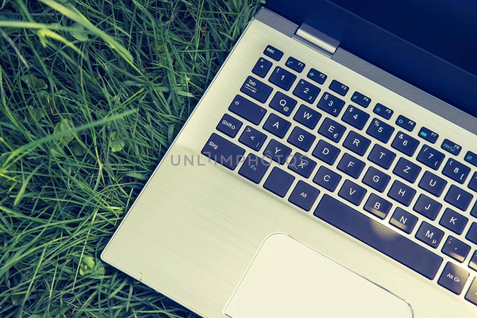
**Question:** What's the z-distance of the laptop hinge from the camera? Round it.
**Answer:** Roughly 13 inches

